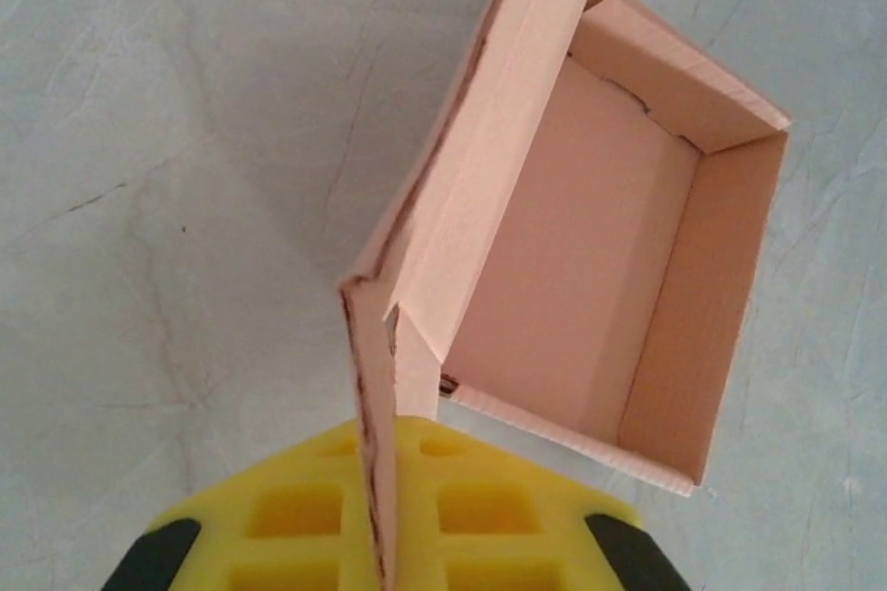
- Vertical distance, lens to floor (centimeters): 19.8
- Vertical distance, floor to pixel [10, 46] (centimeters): 0.0
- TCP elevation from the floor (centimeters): 11.1
